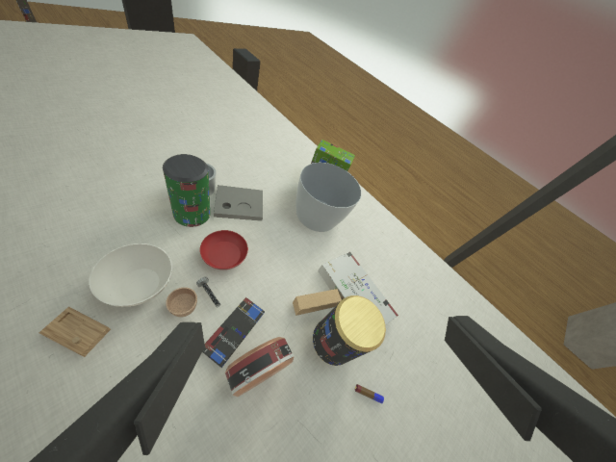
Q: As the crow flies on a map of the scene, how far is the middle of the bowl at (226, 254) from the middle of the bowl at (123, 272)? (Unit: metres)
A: 0.132
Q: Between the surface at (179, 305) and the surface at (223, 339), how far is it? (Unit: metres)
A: 0.087
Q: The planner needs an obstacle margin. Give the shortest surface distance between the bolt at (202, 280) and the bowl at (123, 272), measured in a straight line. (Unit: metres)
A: 0.039
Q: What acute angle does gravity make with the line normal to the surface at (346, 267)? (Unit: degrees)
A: 0
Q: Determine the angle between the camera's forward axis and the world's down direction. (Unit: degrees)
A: 41
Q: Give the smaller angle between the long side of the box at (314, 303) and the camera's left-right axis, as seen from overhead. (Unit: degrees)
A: 17
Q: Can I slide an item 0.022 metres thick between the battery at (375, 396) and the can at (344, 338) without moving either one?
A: yes
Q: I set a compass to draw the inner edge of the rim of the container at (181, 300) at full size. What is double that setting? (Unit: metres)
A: 0.038
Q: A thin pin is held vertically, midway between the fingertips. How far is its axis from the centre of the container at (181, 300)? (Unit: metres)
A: 0.164
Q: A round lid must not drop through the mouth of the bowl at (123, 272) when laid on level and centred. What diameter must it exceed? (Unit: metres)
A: 0.094
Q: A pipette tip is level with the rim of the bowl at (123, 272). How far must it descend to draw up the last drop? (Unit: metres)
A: 0.038
